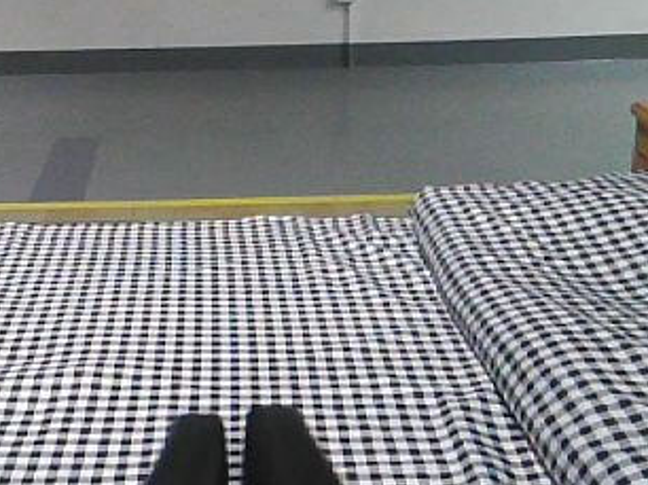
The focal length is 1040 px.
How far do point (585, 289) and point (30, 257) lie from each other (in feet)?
2.35

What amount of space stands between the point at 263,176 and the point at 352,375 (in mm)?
2317

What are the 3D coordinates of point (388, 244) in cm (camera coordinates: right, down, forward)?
(8.8, 0.3, 145.1)

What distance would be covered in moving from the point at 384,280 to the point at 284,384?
29.2 cm

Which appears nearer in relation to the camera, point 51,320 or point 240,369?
point 240,369

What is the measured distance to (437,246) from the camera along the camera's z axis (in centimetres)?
134.9

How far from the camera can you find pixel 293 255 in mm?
1416

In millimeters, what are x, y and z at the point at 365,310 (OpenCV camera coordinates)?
(49, 81, 1257)

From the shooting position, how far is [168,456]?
10.2cm

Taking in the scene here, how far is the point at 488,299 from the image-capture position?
1173mm

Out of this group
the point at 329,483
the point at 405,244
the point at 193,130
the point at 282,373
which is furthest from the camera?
the point at 193,130

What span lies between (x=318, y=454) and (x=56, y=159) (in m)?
3.58

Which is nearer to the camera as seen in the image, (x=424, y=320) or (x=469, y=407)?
(x=469, y=407)

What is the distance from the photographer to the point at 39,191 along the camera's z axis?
3.23 m

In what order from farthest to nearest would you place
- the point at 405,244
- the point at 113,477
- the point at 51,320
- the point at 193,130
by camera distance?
the point at 193,130, the point at 405,244, the point at 51,320, the point at 113,477

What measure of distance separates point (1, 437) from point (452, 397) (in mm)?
441

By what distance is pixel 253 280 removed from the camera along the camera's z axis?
52.34 inches

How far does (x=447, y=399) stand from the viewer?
1058mm

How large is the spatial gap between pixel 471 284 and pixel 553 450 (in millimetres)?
326

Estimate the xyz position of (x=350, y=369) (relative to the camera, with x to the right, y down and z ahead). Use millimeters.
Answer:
(27, 135, 1117)

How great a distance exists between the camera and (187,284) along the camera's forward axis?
1.32m

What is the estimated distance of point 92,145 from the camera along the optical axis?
3716mm

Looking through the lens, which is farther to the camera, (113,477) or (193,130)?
(193,130)
